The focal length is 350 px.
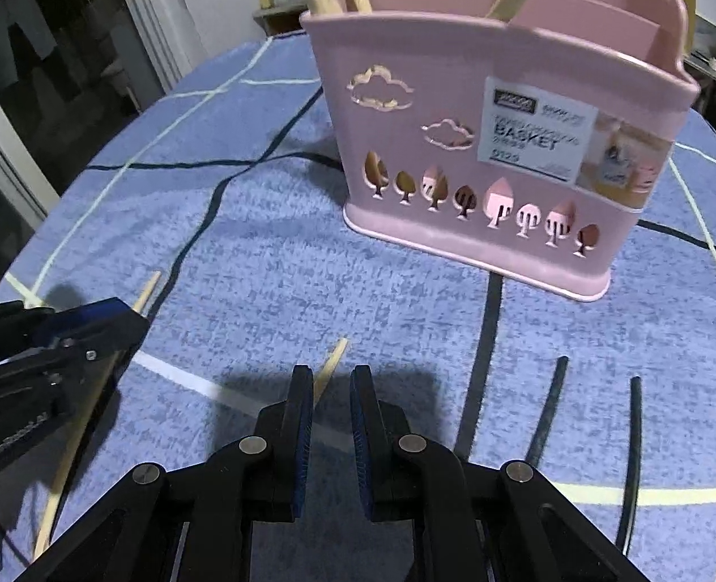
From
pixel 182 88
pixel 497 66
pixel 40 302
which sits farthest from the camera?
pixel 182 88

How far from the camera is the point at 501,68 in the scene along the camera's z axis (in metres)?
0.085

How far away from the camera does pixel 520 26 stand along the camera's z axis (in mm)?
70

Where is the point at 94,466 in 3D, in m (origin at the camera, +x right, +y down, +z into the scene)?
(-0.125, 0.086, 0.116)

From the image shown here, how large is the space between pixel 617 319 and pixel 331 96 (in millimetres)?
160

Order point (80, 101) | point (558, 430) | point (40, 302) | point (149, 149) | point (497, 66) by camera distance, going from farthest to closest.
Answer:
point (80, 101) > point (149, 149) > point (40, 302) > point (558, 430) > point (497, 66)

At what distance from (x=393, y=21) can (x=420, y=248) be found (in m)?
0.102

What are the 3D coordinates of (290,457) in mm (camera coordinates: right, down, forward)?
(-15, 39, 75)

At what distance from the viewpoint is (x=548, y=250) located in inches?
5.36

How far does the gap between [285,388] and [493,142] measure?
4.84 inches

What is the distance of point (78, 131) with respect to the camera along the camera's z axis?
218.4cm

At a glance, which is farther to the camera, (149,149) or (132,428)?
(149,149)

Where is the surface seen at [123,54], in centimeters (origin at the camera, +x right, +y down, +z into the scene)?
(-114.3, -120.5, 114.7)

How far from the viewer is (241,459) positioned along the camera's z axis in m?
0.070

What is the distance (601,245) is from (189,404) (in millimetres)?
189

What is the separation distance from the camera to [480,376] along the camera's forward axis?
0.127m

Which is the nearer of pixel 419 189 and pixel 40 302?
pixel 419 189

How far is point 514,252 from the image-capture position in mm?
147

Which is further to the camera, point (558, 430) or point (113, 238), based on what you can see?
point (113, 238)

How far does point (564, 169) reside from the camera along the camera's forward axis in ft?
0.338

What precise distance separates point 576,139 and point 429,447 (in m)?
0.104

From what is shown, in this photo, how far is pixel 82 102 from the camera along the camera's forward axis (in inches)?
82.53

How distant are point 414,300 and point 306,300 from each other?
48 mm
